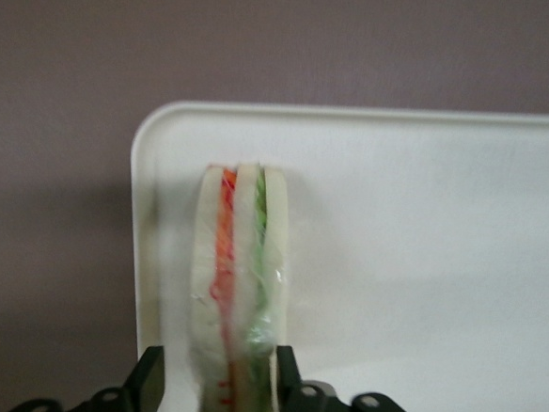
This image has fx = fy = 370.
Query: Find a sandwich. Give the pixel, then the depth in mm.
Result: (238, 295), 149 mm
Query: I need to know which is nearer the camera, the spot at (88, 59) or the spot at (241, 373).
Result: spot at (241, 373)
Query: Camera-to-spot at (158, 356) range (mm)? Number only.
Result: 139
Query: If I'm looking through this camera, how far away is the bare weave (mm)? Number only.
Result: no bare weave visible
